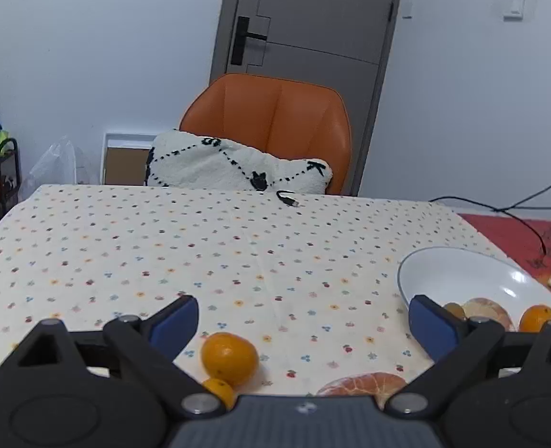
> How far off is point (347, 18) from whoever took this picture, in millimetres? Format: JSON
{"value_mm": 1519}
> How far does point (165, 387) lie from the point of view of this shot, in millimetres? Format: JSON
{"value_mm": 67}
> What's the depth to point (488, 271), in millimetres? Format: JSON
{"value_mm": 358}
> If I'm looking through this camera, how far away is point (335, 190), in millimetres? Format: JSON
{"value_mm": 892}
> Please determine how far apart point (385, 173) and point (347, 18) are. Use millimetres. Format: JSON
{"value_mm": 810}
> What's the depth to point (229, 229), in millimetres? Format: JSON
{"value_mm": 430}
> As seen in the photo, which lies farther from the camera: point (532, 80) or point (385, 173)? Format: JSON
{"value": "point (385, 173)"}
